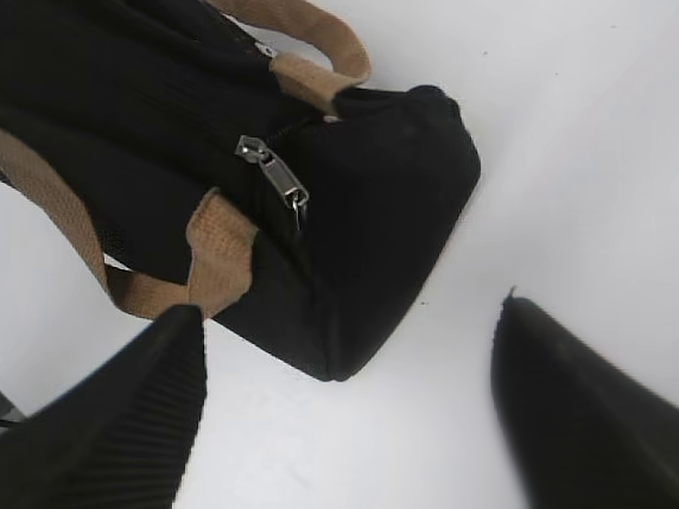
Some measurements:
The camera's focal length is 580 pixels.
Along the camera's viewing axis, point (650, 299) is 13.9 inches out.
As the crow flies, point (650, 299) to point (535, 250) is 2.9 inches.
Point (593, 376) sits 3.5 inches from the camera.
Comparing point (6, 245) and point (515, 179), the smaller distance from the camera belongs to point (515, 179).
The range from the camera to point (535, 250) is 14.4 inches.
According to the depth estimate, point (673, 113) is 14.0 inches from the camera.
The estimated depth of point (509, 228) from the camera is 14.5 inches.
